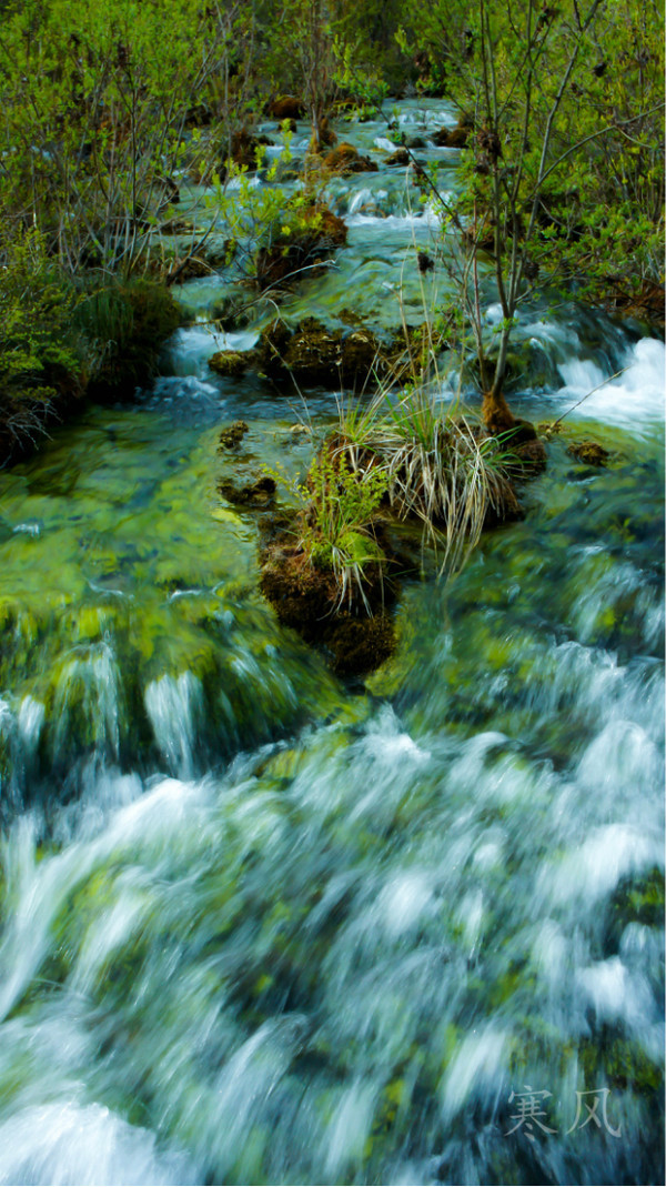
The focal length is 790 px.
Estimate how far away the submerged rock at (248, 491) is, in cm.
540.6
